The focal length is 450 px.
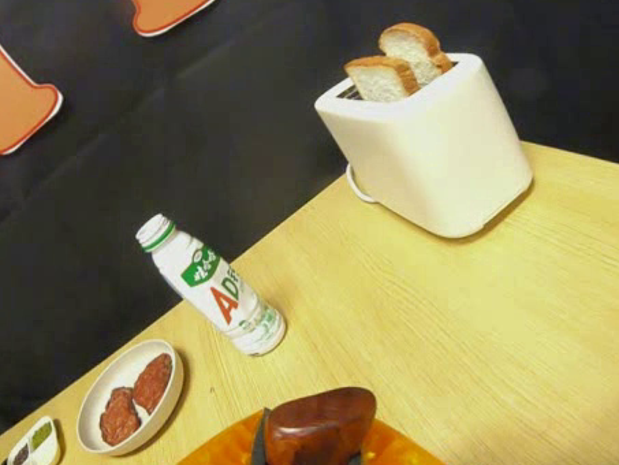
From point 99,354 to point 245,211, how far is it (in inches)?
16.25

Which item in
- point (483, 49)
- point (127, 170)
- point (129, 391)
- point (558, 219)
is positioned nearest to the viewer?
point (558, 219)

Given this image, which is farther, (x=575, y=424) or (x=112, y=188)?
(x=112, y=188)

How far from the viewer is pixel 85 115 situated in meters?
0.556

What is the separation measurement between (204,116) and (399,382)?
19.45 inches

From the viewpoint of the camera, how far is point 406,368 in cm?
32.5

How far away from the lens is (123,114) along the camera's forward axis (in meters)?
0.575

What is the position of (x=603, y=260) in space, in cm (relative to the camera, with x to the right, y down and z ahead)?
(22.8, 2.7, 28.6)

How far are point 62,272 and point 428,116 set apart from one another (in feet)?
2.026

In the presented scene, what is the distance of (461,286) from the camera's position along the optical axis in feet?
1.184

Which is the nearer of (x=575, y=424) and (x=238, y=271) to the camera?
(x=575, y=424)

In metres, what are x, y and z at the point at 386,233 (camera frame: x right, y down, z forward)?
(0.086, 0.001, 0.490)

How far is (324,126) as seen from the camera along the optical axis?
677 mm

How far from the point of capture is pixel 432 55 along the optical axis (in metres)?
0.327

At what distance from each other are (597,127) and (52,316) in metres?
1.073

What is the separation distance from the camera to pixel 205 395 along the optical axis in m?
0.433

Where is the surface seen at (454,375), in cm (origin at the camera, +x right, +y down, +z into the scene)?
(10.6, 11.9, 29.4)

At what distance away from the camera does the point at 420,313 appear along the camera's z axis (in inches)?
14.39

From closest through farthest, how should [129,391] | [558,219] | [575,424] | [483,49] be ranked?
[575,424] → [558,219] → [129,391] → [483,49]

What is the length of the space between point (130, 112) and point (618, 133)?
2.741ft

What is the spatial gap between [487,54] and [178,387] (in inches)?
30.79

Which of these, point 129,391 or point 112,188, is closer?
point 129,391

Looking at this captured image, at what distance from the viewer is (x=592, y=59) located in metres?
0.590
